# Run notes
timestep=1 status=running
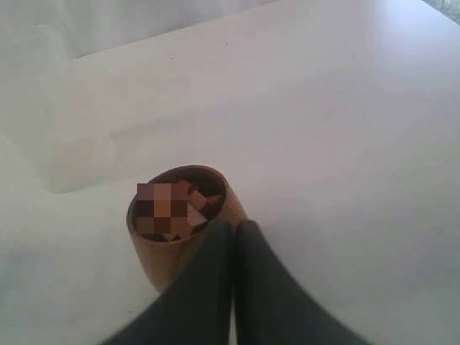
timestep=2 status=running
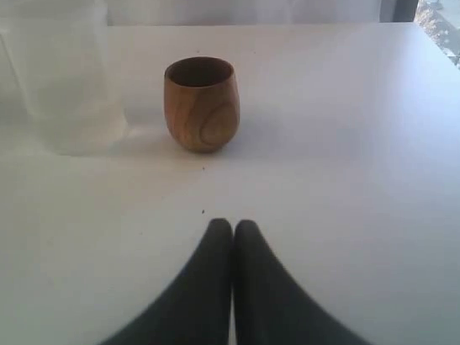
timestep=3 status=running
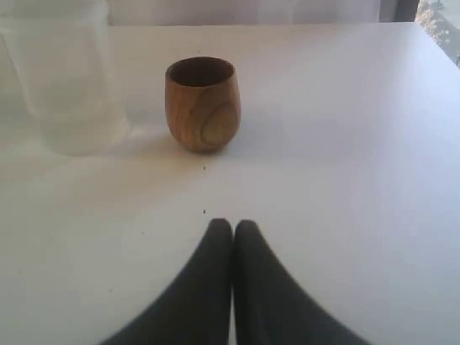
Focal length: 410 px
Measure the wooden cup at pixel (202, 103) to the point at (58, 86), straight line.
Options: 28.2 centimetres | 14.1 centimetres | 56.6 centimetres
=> 14.1 centimetres
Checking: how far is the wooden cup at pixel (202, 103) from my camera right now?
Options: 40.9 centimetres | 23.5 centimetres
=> 40.9 centimetres
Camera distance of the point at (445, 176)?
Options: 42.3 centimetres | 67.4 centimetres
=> 42.3 centimetres
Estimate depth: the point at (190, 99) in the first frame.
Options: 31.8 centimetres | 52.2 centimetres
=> 52.2 centimetres
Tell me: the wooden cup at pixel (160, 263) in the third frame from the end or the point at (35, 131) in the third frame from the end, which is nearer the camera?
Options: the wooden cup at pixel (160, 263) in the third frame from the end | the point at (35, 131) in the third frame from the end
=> the wooden cup at pixel (160, 263) in the third frame from the end
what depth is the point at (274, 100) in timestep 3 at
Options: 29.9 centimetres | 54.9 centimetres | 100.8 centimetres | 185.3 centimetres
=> 54.9 centimetres
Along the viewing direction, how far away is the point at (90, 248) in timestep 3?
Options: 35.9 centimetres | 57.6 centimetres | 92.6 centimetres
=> 35.9 centimetres
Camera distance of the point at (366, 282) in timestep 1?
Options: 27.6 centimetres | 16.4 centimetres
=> 27.6 centimetres
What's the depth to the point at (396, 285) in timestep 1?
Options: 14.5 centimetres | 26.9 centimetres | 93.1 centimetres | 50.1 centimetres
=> 26.9 centimetres
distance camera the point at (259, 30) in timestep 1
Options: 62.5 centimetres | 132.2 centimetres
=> 62.5 centimetres
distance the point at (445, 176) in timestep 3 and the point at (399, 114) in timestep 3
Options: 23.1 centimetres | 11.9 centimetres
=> 11.9 centimetres
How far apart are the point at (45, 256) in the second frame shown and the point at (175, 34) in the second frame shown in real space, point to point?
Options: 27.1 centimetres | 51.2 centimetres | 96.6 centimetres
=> 51.2 centimetres
